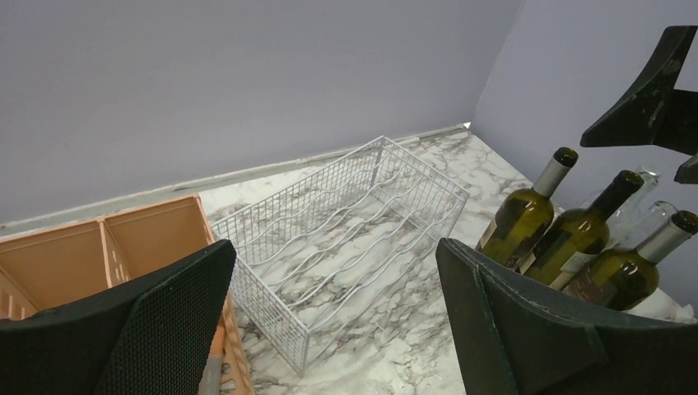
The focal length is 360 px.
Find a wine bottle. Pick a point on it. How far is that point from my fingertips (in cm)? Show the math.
Where the fingertips would meet: at (334, 247), depth ≈ 14.9 cm
Wine bottle: at (575, 239), depth ≈ 50.4 cm
Ahead = object depth - fingertip depth = 50.4 - 14.9 = 35.5 cm
Right of the fingertips ≈ 32.5 cm
Down from the fingertips ≈ 3.4 cm
Total distance = √(ahead² + right² + down²) = √(35.5² + 32.5² + 3.4²) = 48.2 cm
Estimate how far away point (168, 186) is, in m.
0.719
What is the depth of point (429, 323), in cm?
58.4
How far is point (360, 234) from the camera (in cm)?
70.0
